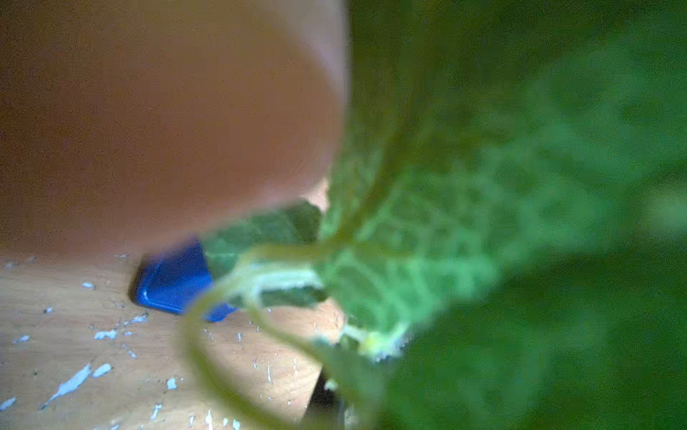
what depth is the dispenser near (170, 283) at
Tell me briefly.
The depth of the dispenser near (170, 283) is 5.7 in.
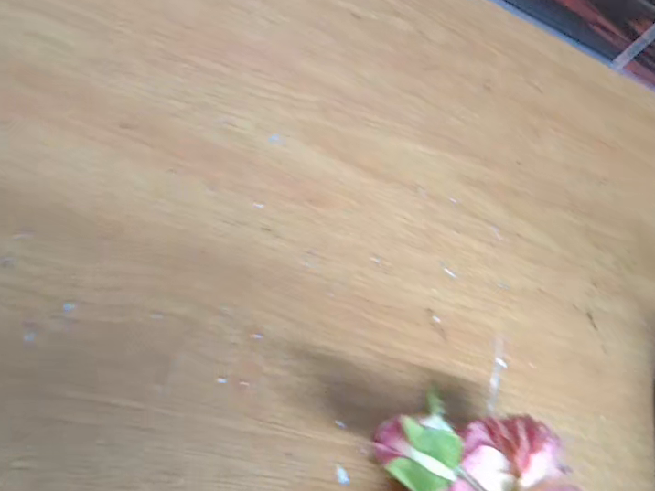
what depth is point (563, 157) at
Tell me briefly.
The depth of point (563, 157) is 17.2 in.
